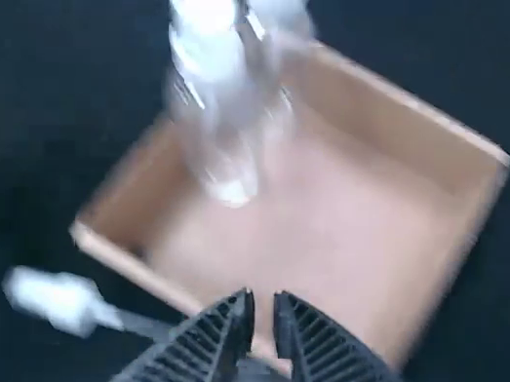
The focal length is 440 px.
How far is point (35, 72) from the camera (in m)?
0.253
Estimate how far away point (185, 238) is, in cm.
24.3
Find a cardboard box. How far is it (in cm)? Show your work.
Location: (364, 221)
Opposite edges: (242, 286), (368, 72)
Span in pixels = √((368 - 242)² + (286 - 72)²) = 248 px
Real span ≈ 12.9 cm
Depth = focal length · real span / span in pixels = 440 · 12.9 / 248 = 22.9 cm
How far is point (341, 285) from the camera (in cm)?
24.5
